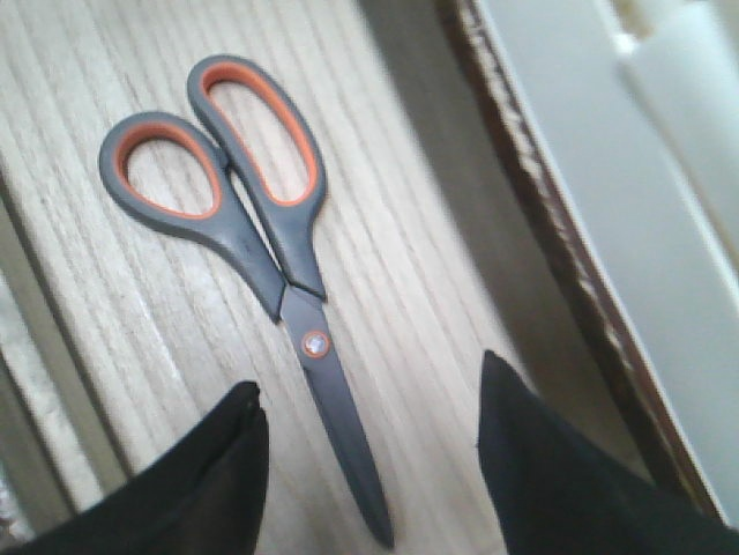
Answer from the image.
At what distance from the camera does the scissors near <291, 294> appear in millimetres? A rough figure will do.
196 millimetres

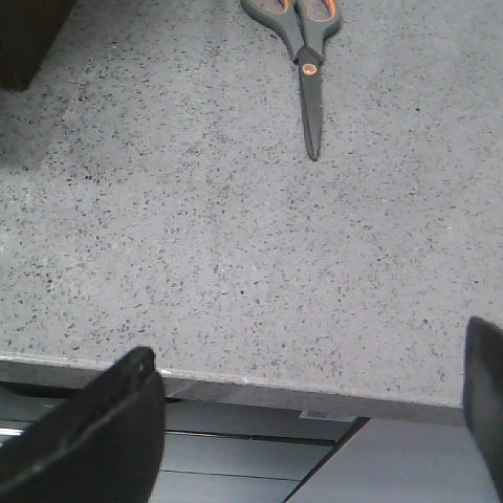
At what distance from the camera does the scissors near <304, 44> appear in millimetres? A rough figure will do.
394 millimetres

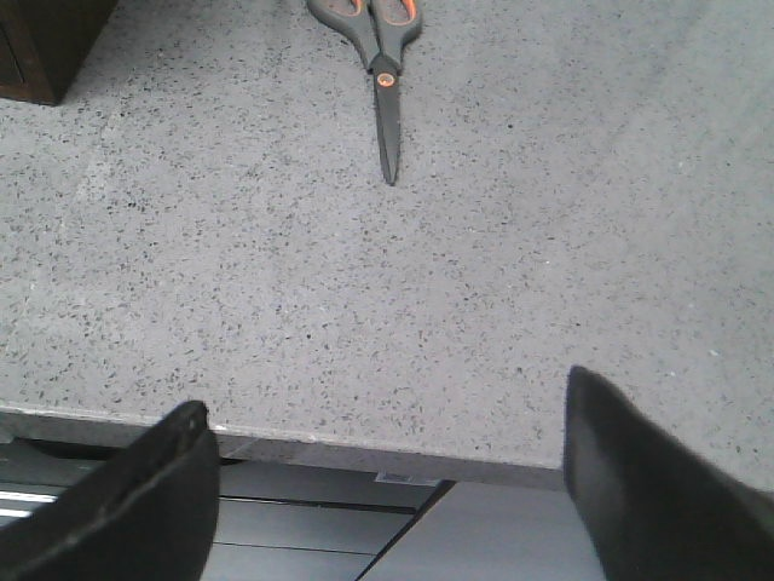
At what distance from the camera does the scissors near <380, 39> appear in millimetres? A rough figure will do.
401 millimetres

